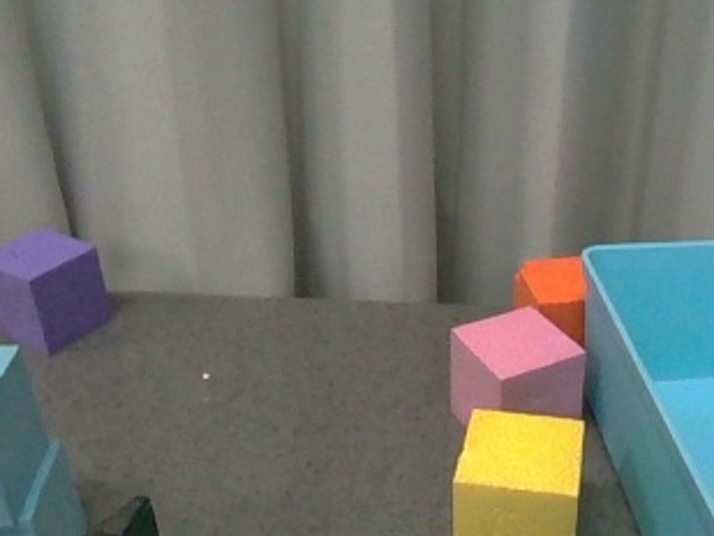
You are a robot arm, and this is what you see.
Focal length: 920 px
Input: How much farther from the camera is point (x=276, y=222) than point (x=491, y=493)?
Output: Point (x=276, y=222) is farther by 27.9cm.
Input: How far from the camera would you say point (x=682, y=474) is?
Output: It's about 36.7cm away.
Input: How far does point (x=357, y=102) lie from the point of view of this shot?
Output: The camera is 63.8cm from point (x=357, y=102).
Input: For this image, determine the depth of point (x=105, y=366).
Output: Its depth is about 63.8cm.
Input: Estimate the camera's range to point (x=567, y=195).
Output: 66.0cm from the camera.
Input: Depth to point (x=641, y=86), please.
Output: The depth is 66.7cm.
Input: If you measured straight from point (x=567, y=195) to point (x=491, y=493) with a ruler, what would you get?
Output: Around 30.6cm, point to point.
